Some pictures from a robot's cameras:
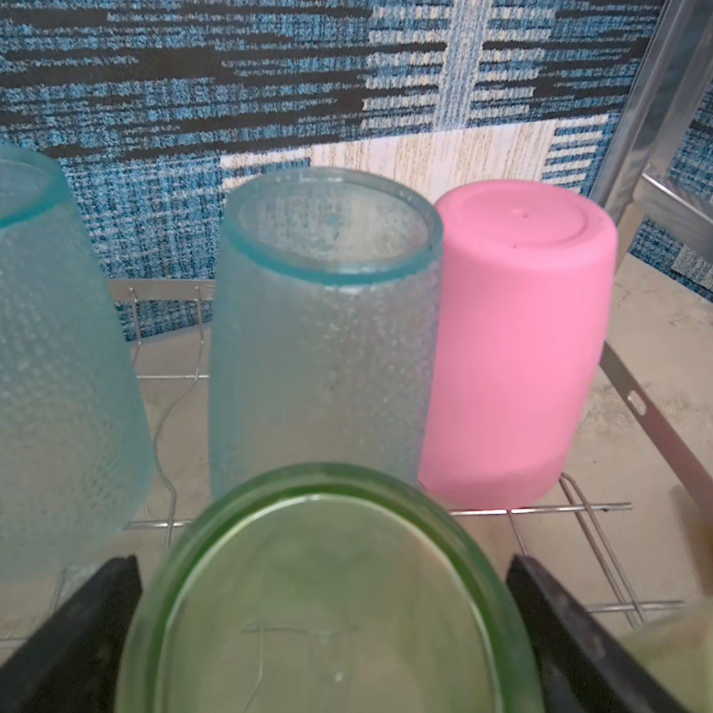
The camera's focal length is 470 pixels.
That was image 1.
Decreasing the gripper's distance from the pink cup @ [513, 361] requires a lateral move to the right.
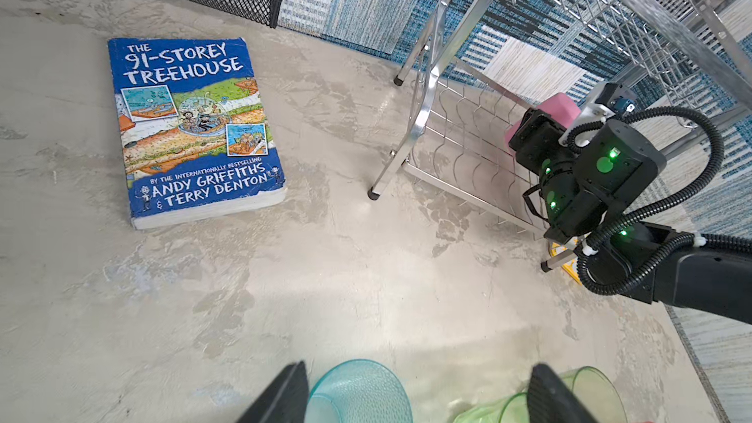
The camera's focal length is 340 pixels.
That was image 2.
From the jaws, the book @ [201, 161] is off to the left as seen in the photo.
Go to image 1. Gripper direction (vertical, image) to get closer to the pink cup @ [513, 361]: up.
